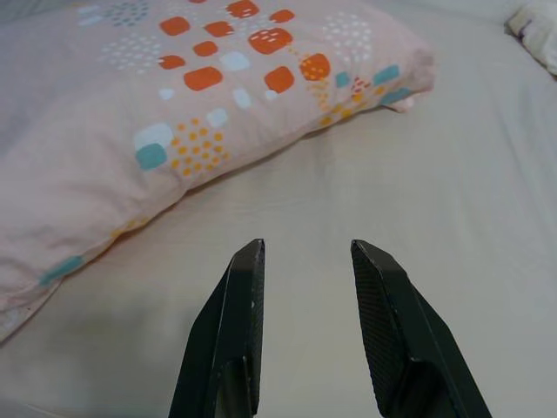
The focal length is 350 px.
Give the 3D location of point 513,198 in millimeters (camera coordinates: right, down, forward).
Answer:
(302, -7, 449)

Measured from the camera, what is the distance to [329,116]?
402 millimetres

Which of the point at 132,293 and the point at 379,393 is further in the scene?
the point at 132,293

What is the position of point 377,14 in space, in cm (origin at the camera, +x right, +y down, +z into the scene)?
(12.0, -22.6, 42.1)

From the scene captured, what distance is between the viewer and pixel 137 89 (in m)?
0.32

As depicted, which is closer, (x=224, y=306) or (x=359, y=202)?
(x=224, y=306)

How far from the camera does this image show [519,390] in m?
0.32

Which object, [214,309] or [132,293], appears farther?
[132,293]

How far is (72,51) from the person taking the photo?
1.122 ft

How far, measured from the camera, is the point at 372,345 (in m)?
0.09

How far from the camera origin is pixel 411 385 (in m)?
0.07

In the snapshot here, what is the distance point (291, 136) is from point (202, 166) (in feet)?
0.35

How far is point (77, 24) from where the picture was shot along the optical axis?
37.6 cm

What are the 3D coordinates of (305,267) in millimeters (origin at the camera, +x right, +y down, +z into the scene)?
(29, 66, 364)

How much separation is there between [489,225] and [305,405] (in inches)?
11.60

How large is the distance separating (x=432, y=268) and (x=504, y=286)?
3.07 inches

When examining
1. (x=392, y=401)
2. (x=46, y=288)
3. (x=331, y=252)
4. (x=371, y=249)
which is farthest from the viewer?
(x=331, y=252)

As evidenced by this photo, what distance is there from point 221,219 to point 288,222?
0.07 meters

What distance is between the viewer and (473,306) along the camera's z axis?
0.36m

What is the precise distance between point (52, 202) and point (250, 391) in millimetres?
268

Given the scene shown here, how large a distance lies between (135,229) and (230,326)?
32.5 centimetres

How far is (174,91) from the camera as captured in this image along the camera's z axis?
0.33m

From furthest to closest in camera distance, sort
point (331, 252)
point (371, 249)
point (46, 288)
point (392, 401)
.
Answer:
point (331, 252) > point (46, 288) > point (371, 249) > point (392, 401)
